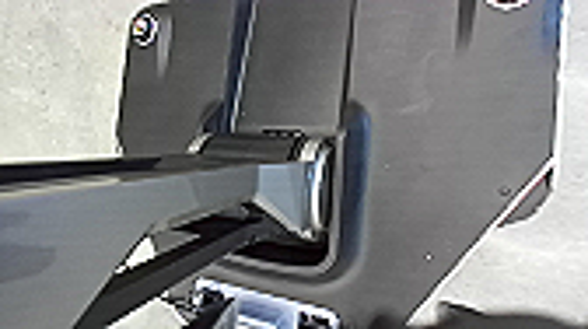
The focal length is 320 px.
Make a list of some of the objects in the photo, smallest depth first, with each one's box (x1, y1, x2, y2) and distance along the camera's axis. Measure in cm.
- gray metal bar: [0, 158, 262, 329]; 12.3 cm
- silver metal part: [256, 140, 329, 242]; 32.2 cm
- dark gray plastic panel: [206, 0, 560, 329]; 36.2 cm
- dark gray plastic panel: [238, 0, 354, 133]; 48.2 cm
- dark gray plastic panel: [119, 0, 234, 154]; 52.5 cm
- silver metal part: [133, 14, 158, 46]; 53.7 cm

